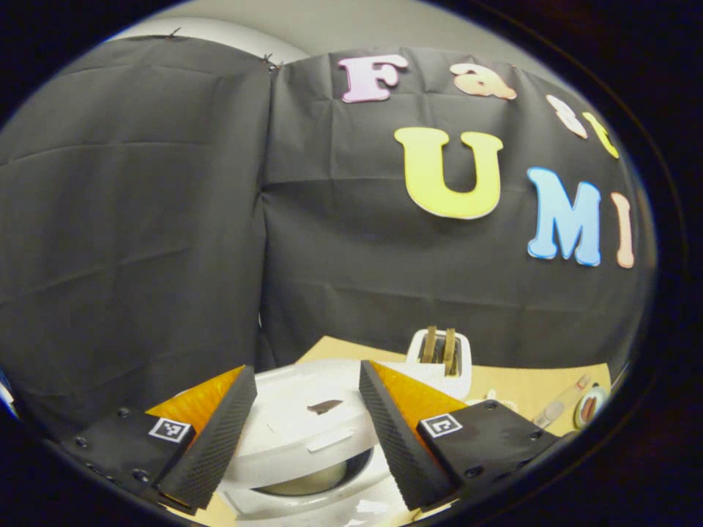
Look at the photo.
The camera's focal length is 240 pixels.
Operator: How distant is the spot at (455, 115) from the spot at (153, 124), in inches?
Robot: 38.9
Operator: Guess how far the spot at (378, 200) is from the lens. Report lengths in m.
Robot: 0.730
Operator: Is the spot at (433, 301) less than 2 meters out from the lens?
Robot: yes
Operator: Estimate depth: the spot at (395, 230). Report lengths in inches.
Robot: 28.6
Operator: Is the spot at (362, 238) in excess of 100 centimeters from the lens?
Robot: no
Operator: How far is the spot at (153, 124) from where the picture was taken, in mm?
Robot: 402
